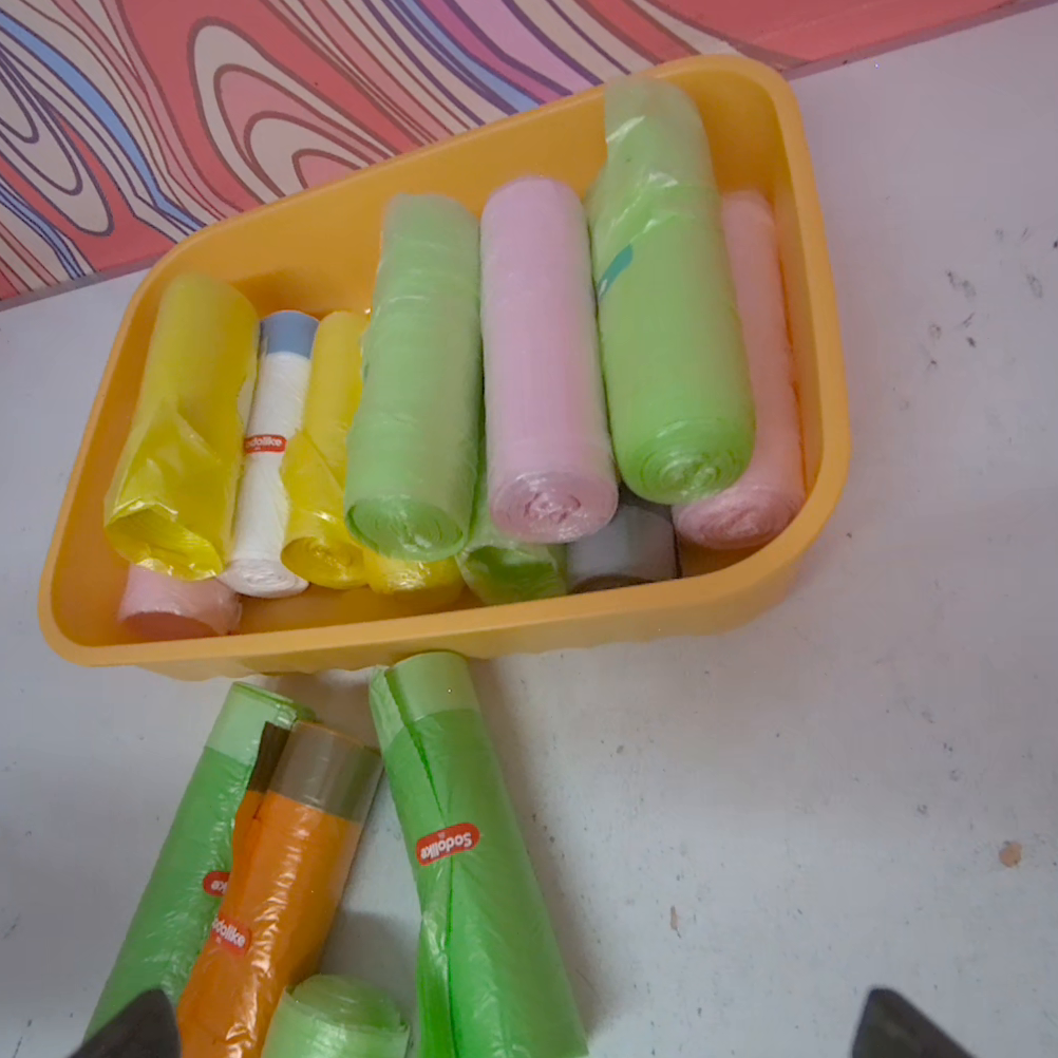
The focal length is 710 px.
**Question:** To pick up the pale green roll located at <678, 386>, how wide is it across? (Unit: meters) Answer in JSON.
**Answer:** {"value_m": 0.048}

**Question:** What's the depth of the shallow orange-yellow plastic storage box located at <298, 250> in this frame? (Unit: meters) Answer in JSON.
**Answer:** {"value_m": 0.405}

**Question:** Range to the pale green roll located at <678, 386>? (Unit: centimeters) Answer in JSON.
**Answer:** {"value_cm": 23.4}

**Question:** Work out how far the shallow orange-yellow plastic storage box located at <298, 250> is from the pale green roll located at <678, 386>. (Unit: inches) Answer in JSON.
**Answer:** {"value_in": 10.9}

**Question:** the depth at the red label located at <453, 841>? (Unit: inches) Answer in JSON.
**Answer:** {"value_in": 10.1}

